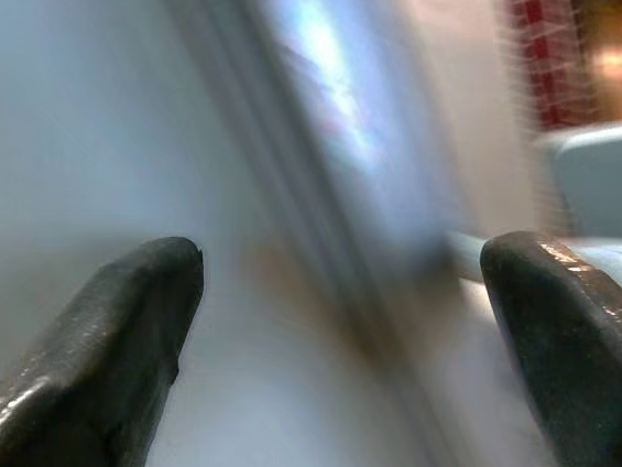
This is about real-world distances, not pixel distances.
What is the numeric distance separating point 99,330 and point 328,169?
0.168 ft

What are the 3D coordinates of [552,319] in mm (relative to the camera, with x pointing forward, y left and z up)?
(74, -40, -14)

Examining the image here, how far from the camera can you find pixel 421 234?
9.9 cm

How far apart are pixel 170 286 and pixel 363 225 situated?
41 mm

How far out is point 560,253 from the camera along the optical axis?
0.081m

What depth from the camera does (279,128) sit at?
91 millimetres

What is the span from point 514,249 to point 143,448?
0.076m

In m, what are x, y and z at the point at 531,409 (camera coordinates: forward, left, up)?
(0.090, -0.044, -0.035)

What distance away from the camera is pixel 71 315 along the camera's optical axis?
0.065 meters

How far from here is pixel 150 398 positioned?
7.6 cm

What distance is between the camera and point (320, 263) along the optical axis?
105 mm

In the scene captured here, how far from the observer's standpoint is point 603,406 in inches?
2.46

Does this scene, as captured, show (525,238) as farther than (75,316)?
Yes

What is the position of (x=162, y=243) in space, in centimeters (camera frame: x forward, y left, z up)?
(8.5, 2.8, -0.2)

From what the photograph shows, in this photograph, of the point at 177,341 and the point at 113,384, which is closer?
the point at 113,384

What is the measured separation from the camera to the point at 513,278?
84mm

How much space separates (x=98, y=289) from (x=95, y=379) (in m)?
0.015

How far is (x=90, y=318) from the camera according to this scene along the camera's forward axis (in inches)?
2.51

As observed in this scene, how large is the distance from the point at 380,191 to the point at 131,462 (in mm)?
66
